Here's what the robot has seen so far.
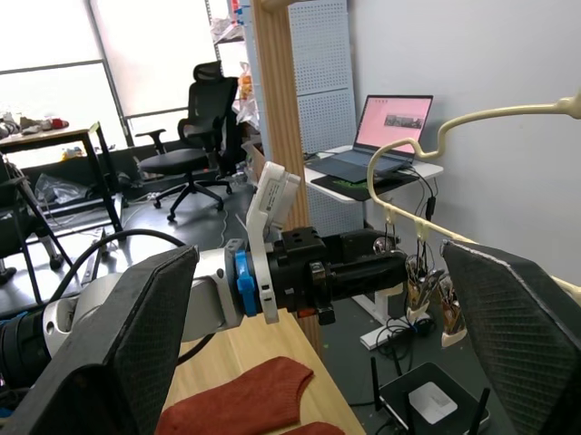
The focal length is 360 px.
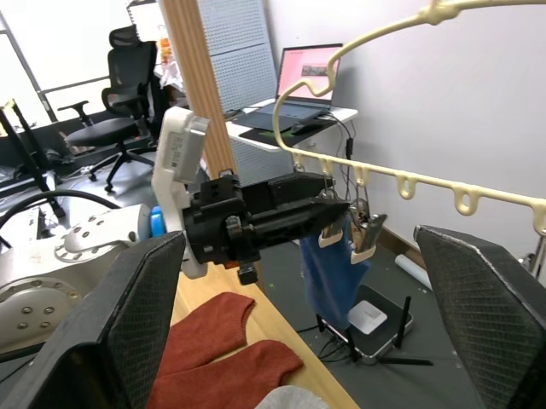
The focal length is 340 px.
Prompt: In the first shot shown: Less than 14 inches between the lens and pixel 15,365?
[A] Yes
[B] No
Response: A

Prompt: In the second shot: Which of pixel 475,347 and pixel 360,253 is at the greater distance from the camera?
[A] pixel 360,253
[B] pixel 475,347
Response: A

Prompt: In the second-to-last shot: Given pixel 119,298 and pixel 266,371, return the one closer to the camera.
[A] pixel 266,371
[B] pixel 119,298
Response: B

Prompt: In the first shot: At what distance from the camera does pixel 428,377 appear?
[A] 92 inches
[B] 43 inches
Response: B

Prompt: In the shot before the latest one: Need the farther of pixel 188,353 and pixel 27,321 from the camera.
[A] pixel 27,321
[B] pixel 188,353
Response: B

